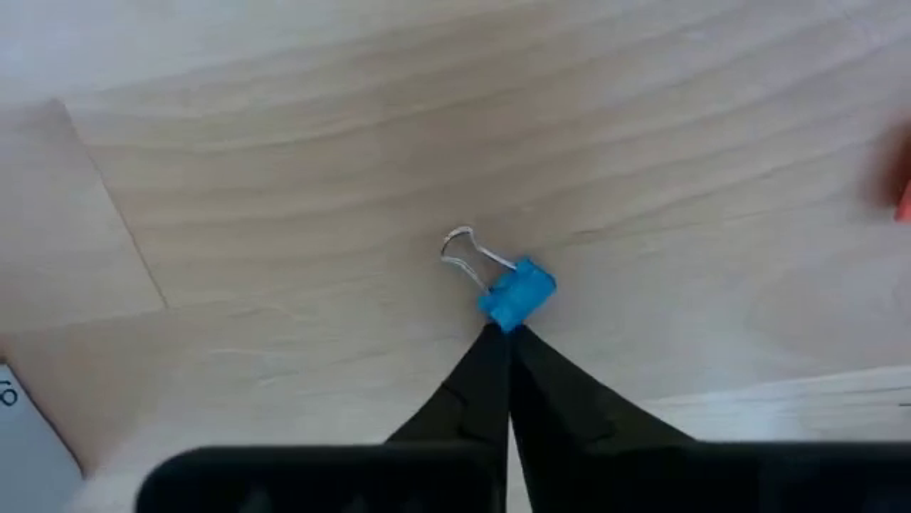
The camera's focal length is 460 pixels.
From the fingertips, the distance to the small blue binder clip @ (x=513, y=295) comes to 0.018 meters.
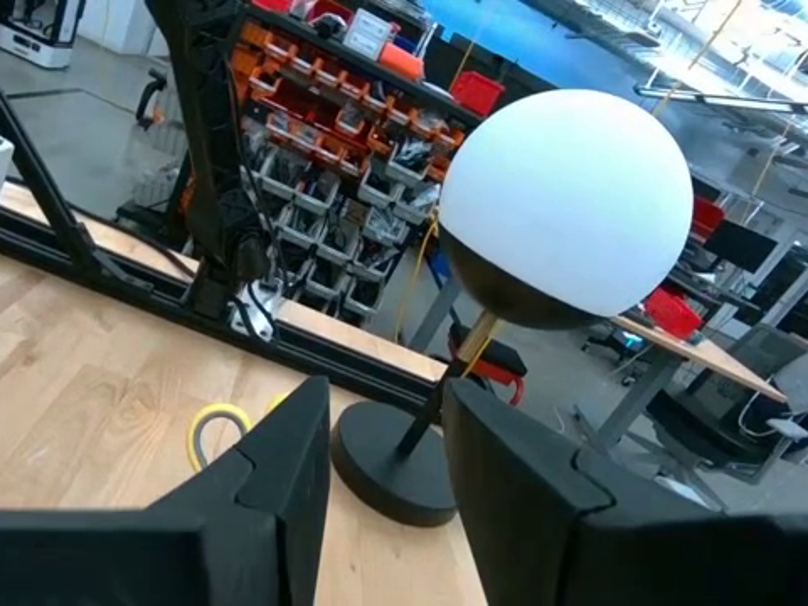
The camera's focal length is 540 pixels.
From the fingertips, the distance to the lamp @ (x=556, y=219) comes to 0.339 meters.
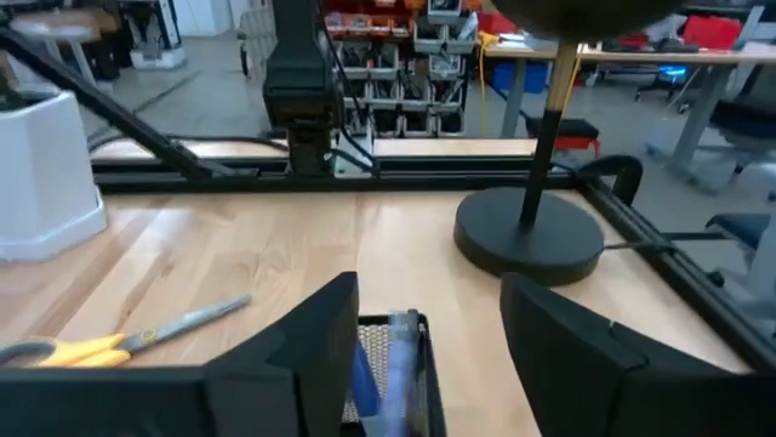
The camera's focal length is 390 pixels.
From the fingertips, the distance to the blue pen @ (x=365, y=369) comes to 0.097 meters.
